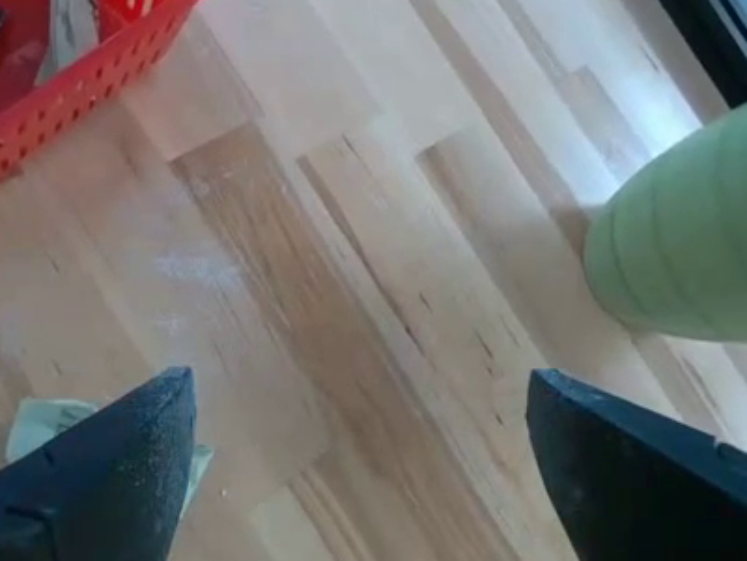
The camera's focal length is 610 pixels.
Q: Coming at the green cup from the side nearest the gripper: is that from the left or right in the image?
A: right B: left
A: B: left
Q: After spinning the image a full circle, would the green cup lie left or right of centre?
A: right B: left
A: A: right
